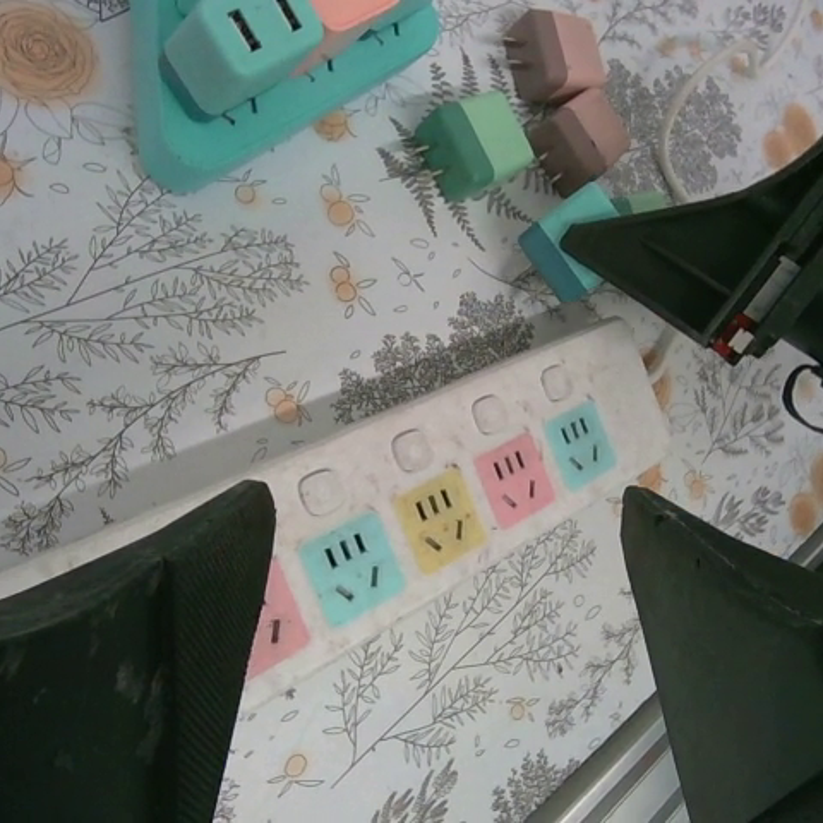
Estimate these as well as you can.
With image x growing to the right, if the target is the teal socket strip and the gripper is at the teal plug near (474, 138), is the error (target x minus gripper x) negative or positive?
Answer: negative
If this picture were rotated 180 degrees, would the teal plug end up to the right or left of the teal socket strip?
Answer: left
